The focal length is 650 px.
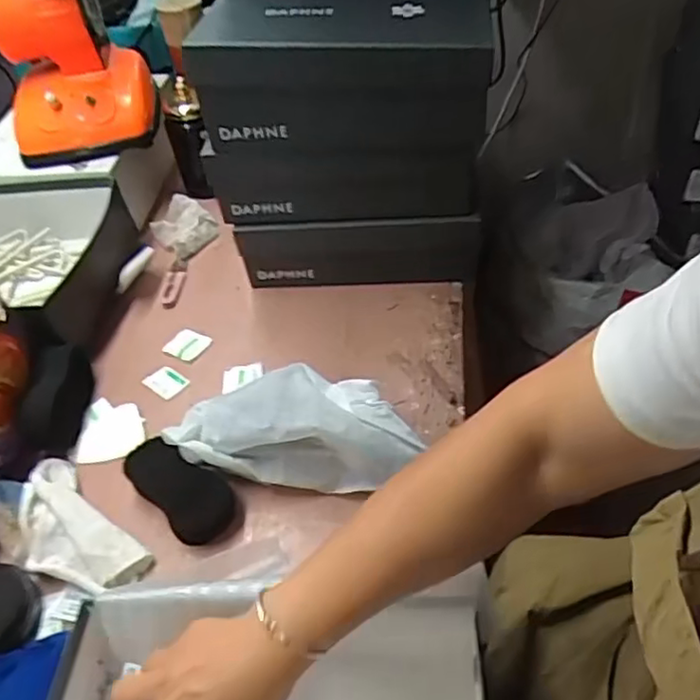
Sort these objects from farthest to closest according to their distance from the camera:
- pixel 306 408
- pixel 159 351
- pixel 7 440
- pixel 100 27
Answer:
pixel 100 27 > pixel 159 351 > pixel 7 440 > pixel 306 408

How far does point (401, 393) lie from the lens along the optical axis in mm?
726

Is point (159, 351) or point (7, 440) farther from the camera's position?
point (159, 351)

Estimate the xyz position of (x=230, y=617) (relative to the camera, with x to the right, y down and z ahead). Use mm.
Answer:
(-85, 191, 458)

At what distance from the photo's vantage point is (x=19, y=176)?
0.886 metres

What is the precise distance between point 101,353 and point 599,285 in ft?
2.209

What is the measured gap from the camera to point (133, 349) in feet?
2.644

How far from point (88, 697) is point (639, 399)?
0.446 metres

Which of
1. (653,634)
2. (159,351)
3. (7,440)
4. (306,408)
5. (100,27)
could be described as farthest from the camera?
(100,27)

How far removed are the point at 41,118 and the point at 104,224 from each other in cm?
15.0

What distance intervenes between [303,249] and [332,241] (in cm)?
4.0

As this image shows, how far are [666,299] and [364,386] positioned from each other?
35.4 cm

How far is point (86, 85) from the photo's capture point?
883mm

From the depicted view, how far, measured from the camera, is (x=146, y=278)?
0.887 meters

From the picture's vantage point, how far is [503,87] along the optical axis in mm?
1100

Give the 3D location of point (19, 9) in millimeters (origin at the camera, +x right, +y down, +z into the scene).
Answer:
(-408, -419, 848)

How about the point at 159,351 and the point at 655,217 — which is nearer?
the point at 159,351

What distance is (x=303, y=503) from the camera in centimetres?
63.0

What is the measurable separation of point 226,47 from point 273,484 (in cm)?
42.4

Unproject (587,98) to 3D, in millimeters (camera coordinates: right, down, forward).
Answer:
(422, -445, 1165)

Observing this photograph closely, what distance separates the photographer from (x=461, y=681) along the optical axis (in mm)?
476

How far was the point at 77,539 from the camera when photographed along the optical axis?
1.969 ft

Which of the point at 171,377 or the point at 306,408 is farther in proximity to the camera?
the point at 171,377
